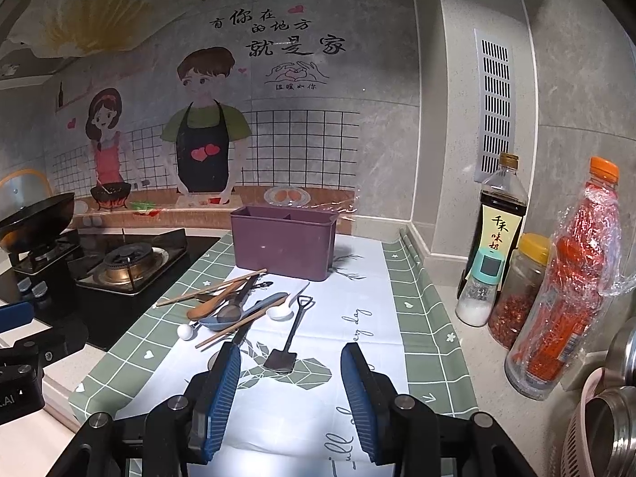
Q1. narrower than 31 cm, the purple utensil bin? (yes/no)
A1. yes

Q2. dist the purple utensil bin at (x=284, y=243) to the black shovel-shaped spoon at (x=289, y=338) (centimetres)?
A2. 18.2

